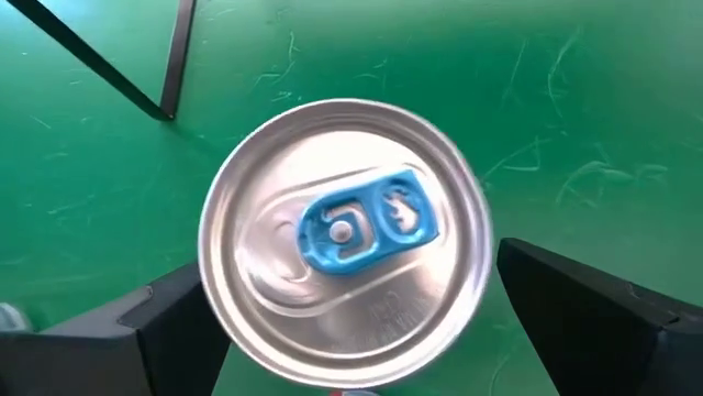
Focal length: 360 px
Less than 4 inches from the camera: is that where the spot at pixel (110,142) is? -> No.
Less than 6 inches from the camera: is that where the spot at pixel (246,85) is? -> No.
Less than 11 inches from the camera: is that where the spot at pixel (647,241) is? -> Yes.
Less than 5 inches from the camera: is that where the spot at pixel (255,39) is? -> No.
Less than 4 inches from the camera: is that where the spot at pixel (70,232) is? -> No.
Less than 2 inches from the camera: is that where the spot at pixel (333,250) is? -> No.
